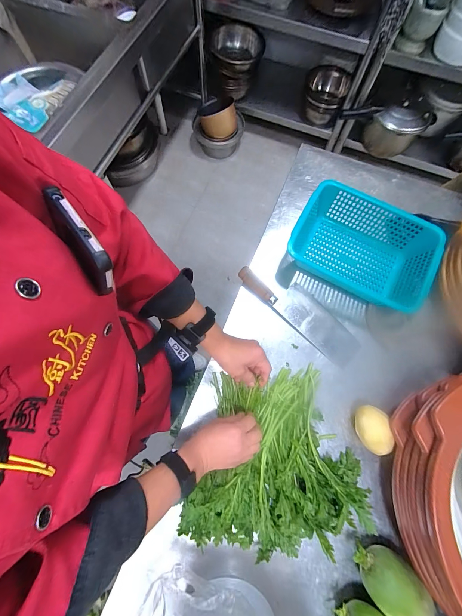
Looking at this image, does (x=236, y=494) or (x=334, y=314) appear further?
(x=334, y=314)

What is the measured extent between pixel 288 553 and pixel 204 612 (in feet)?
0.576

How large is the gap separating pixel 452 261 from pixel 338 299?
226 millimetres

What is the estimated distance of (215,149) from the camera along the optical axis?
1702mm

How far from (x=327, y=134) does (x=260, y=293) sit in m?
1.580

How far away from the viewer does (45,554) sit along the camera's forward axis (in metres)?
0.247

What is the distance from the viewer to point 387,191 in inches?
27.80

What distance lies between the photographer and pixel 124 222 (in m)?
0.328

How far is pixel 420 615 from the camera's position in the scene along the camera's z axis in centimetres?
38.7

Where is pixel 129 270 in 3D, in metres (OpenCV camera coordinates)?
(-0.137, -0.051, 0.357)

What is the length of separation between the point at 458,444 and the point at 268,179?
1.700 meters

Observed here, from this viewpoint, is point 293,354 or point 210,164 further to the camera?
point 210,164

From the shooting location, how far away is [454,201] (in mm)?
707

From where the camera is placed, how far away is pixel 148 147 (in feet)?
5.230

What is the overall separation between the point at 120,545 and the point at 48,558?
0.071m

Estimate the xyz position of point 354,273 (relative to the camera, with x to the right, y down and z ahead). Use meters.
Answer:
(0.300, -0.085, 0.642)

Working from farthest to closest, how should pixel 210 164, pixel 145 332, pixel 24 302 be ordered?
pixel 210 164, pixel 145 332, pixel 24 302

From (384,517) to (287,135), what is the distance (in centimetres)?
206.7

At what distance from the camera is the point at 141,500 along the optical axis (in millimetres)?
338

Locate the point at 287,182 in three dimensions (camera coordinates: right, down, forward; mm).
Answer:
(154, -342, 719)

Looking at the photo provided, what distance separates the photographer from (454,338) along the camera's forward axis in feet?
1.778

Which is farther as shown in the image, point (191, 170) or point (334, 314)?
point (191, 170)

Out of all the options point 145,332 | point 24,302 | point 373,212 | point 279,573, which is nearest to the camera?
point 24,302
